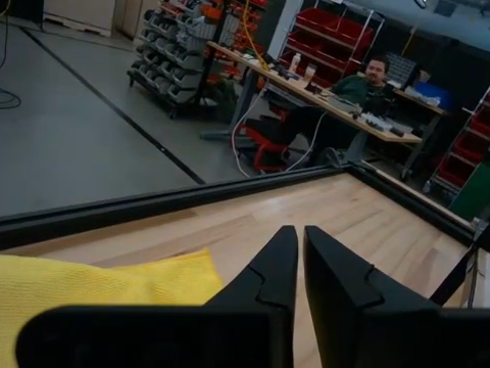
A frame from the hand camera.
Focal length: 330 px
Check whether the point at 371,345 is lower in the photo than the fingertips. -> Yes.
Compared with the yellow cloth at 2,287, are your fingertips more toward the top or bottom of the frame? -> Top.
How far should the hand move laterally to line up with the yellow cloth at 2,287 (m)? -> 0.182m left.
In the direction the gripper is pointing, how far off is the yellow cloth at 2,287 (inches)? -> 3.0in.
